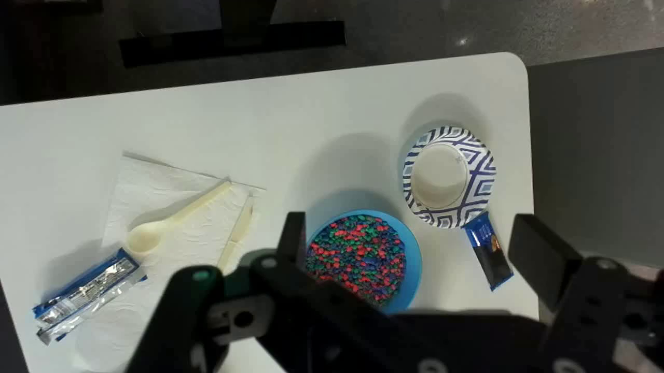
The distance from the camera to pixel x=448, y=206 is fifty-nine centimetres.
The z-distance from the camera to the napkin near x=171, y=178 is forty-nine centimetres.
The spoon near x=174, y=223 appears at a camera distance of forty-nine centimetres.
